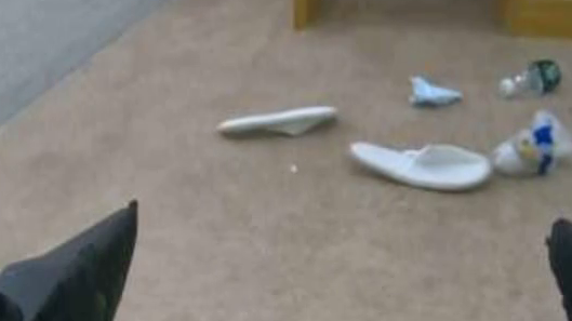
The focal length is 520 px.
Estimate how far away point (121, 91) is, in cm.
133.3
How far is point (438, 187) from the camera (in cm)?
94.0
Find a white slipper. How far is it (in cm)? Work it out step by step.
Location: (442, 168)
Edges: (364, 165), (491, 169)
Span in pixels = √((491 - 364)² + (169 - 165)²) = 127 px
True span ≈ 23.0 cm
Distance from the camera = focal length · true span / span in pixels = 520 · 23.0 / 127 = 94.2 cm
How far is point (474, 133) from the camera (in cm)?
110.9
